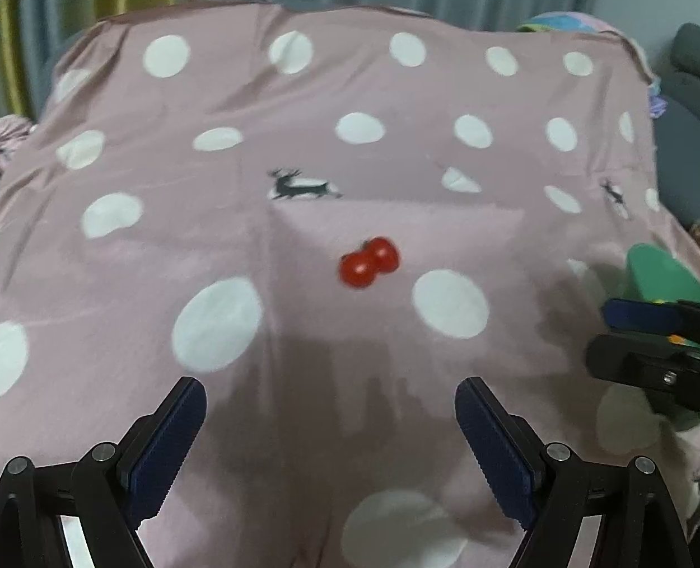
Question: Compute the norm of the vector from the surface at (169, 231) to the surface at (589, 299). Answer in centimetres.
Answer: 38.4 cm

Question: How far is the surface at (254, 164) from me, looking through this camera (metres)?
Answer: 0.378 m

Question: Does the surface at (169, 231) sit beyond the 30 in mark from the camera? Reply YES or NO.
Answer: NO

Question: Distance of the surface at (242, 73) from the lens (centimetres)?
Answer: 41.7 cm

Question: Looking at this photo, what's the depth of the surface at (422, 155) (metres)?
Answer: 0.443 m

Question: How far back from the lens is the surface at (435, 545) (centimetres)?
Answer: 12.8 cm

